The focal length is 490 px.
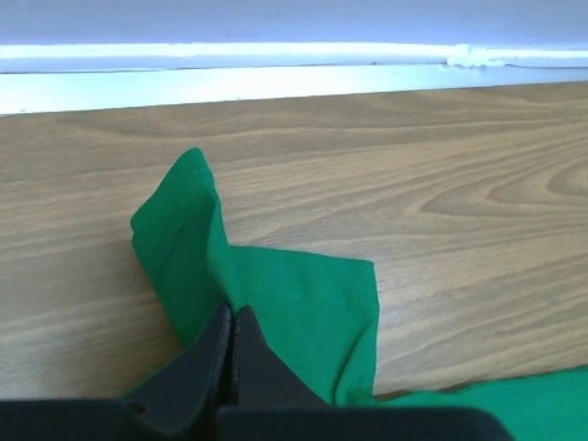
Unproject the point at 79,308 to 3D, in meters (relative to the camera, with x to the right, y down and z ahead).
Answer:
(-0.088, 0.036, 0.193)

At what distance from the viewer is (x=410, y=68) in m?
0.284

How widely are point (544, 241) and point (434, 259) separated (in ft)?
0.256

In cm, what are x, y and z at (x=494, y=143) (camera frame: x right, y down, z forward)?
(11.4, -4.3, 29.4)

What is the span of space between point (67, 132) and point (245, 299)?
0.106 m

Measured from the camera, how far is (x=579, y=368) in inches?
11.10

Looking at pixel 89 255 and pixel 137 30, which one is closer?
pixel 89 255

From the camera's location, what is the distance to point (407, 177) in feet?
0.874

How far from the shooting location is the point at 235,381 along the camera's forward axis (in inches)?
3.41

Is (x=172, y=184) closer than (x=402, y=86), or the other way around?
(x=172, y=184)

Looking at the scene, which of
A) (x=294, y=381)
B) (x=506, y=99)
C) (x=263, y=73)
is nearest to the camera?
(x=294, y=381)

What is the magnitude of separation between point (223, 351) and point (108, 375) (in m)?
0.111

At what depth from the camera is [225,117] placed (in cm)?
23.5

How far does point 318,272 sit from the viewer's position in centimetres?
23.4

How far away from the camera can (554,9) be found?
0.288 m

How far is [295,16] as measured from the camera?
0.782 ft

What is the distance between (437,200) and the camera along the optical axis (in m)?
0.270

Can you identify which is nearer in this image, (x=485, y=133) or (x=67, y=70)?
(x=67, y=70)

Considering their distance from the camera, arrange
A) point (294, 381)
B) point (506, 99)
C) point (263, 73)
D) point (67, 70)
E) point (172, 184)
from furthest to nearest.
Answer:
point (506, 99) > point (263, 73) > point (67, 70) > point (172, 184) > point (294, 381)

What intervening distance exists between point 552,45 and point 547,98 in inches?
1.49

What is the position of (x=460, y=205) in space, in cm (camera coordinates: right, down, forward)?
(9.0, -0.8, 27.5)

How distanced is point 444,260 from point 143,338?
0.518 feet

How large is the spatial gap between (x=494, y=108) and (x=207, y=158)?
0.576 feet
